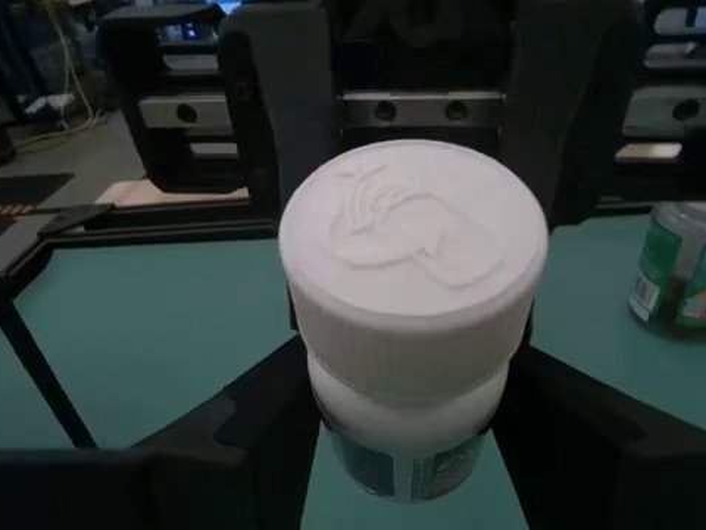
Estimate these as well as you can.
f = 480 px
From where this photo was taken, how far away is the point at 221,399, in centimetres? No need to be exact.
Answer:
About 7 cm
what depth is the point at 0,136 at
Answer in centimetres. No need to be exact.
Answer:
About 330 cm
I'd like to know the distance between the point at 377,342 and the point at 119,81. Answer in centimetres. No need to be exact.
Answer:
About 12 cm
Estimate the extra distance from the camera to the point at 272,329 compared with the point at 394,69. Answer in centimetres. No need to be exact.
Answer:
About 27 cm
